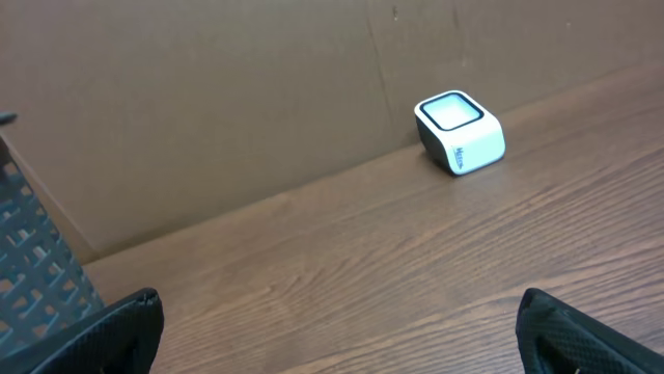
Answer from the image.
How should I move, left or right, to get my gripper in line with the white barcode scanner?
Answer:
Right.
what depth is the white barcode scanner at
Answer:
481 mm.
